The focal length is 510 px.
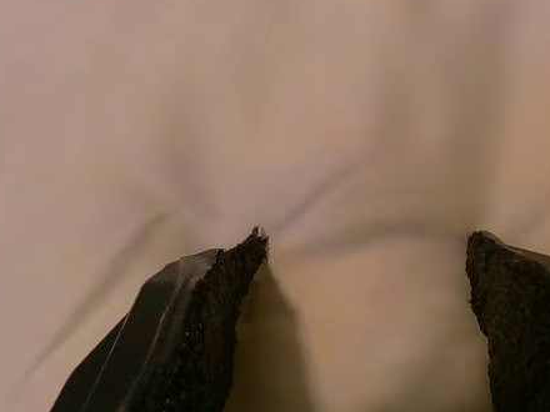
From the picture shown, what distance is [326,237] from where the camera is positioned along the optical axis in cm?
10.5

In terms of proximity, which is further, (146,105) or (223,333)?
(146,105)

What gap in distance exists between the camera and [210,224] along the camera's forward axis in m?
0.114

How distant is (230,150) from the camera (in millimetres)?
118

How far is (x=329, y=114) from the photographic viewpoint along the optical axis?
0.372 ft

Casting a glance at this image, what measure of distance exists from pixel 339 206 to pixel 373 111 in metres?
0.023

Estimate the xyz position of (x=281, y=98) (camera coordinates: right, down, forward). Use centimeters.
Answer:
(0.2, -2.5, 12.1)

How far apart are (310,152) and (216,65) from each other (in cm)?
3.8

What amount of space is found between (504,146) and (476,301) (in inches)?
1.39

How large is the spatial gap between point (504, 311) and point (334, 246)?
3.5 centimetres

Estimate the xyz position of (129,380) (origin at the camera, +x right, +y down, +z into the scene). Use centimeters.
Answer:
(-1.8, 2.2, 6.3)

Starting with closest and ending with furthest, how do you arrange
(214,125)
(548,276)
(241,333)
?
(548,276)
(241,333)
(214,125)

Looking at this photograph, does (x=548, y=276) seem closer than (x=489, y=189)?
Yes

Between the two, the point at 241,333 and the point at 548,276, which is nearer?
the point at 548,276

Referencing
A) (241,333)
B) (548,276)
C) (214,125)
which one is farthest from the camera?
(214,125)

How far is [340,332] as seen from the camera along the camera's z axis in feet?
0.318

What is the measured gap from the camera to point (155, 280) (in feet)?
0.266

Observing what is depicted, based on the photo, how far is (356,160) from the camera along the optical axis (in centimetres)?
10.6

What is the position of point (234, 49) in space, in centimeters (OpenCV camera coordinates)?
(-1.0, -4.0, 13.2)

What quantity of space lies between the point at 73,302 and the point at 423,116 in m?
0.086

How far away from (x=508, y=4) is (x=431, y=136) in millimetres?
40

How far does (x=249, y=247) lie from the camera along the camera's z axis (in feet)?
0.341

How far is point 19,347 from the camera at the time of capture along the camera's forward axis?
4.35 inches
